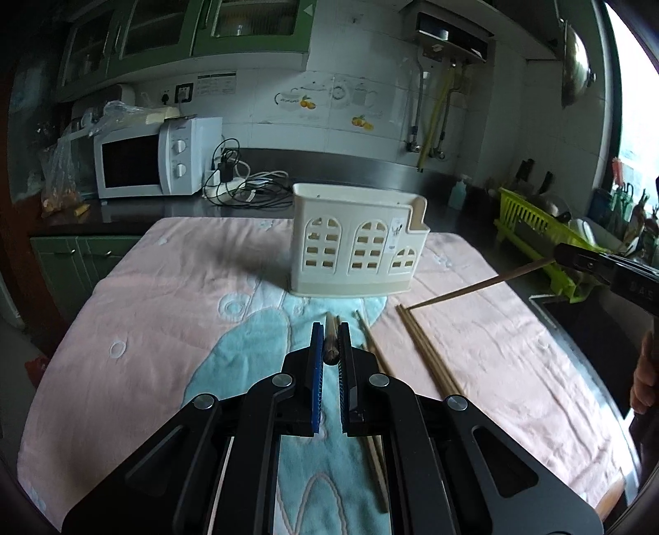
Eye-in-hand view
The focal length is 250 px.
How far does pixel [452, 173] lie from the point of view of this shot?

It's 43.4in away.

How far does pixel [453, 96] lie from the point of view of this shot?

It's 34.9in away.

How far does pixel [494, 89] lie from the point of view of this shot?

It's 29.1in away.

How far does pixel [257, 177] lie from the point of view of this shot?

It's 35.2in away.

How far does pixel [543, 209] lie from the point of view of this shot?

It's 23.6in away.

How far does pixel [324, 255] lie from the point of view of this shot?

It's 12.9in away.

